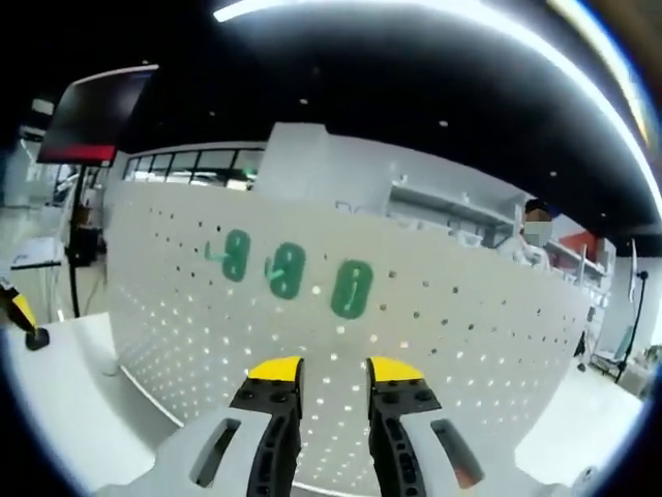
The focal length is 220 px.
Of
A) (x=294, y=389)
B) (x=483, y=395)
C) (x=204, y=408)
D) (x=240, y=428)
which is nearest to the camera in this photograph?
(x=240, y=428)

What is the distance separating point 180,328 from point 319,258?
18.4 centimetres

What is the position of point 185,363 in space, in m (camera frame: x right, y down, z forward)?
(-0.180, 0.130, 0.195)

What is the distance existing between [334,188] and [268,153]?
1.057 metres

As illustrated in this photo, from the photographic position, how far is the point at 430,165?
254.2 cm

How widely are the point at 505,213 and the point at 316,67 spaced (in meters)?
2.981

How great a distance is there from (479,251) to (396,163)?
2.826 metres

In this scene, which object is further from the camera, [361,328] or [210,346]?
[210,346]

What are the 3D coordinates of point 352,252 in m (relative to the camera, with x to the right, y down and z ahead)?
(0.013, -0.003, 0.160)

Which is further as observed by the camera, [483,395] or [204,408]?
[204,408]

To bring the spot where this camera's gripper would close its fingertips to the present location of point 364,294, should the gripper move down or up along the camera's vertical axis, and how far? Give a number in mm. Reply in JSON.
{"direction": "up", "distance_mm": 27}

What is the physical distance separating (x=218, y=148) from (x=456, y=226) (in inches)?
170.63

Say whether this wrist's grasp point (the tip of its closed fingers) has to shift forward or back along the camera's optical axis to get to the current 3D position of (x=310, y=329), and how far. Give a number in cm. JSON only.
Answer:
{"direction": "forward", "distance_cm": 3.9}

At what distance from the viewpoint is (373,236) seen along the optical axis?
0.157 meters

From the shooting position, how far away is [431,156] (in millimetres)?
2544

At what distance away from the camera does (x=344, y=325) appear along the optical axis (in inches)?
6.39

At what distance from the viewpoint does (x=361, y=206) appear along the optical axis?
263.6 cm

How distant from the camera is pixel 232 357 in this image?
0.181 metres

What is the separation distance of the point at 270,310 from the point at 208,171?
4509 mm

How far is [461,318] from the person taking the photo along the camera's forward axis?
0.148m

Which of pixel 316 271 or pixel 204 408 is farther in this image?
pixel 204 408

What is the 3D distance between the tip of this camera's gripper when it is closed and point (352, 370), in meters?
0.052

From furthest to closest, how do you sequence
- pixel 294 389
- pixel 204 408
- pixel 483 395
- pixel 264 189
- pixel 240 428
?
pixel 264 189 → pixel 204 408 → pixel 483 395 → pixel 294 389 → pixel 240 428

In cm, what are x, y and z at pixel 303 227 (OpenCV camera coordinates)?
(-2.4, -2.2, 16.5)

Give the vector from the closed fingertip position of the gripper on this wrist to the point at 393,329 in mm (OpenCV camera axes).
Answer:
(34, 1, 29)

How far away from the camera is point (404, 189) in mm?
2045

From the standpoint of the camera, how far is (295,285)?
0.550ft
